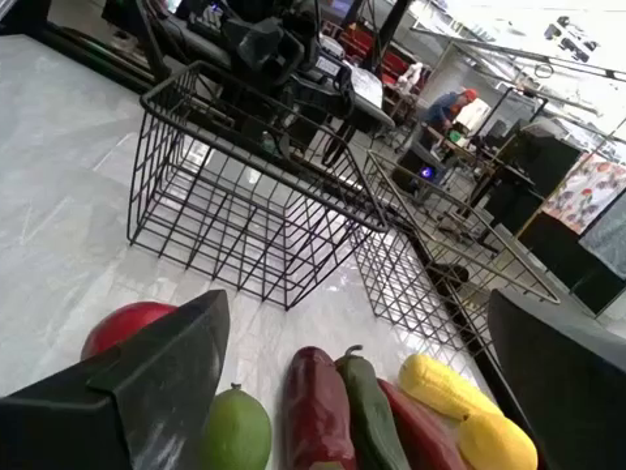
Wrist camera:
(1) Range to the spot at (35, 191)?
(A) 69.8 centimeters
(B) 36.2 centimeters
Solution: B
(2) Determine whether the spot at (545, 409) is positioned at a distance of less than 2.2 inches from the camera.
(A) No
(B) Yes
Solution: A
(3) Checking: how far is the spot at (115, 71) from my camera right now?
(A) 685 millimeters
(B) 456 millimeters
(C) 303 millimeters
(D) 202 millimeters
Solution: A
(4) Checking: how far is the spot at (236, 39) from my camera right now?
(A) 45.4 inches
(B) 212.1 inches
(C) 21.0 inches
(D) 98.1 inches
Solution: C
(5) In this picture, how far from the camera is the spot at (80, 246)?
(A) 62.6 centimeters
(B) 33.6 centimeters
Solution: B
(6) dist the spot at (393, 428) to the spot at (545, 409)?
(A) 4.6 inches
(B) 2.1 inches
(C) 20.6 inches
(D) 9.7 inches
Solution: D
